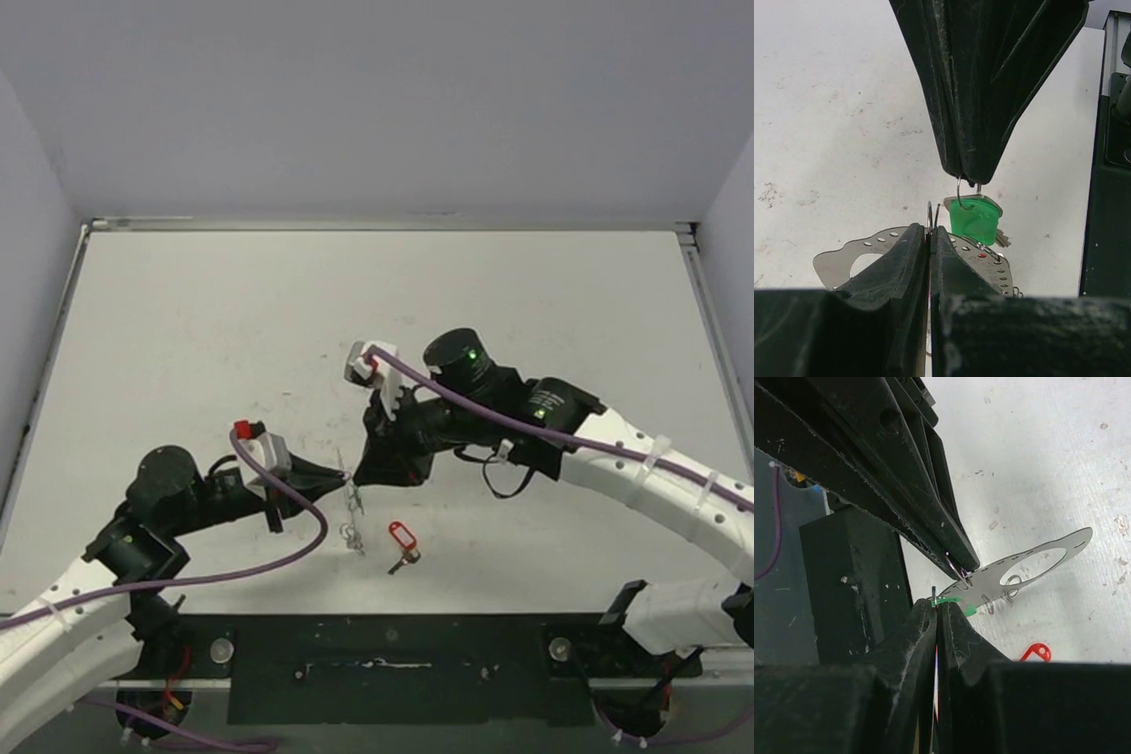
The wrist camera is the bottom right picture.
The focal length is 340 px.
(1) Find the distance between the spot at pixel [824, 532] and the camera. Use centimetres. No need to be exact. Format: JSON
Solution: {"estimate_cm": 43}
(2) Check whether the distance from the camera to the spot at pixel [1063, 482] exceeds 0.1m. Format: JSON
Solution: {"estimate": true}
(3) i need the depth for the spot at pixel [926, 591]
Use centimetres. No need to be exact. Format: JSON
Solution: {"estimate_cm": 38}
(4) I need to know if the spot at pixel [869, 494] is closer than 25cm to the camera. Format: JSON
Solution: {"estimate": true}
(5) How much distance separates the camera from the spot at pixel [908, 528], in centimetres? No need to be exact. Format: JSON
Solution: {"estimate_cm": 15}
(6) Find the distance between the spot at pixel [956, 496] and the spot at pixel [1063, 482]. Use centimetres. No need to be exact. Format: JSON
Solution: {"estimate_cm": 11}
